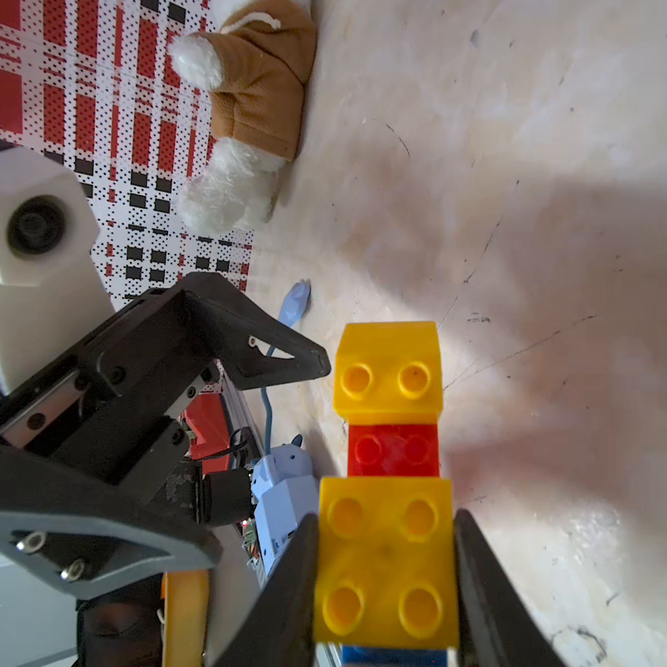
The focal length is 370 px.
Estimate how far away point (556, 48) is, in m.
0.172
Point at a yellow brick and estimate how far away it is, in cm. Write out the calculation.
Pixel: (385, 596)
Opposite edges: (318, 562), (454, 562)
Span in pixels = 454 - 318 = 136 px
True span ~ 3.0 cm
Depth = focal length * true span / span in pixels = 370 * 3.0 / 136 = 8.2 cm
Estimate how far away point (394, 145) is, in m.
0.279
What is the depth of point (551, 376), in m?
0.165
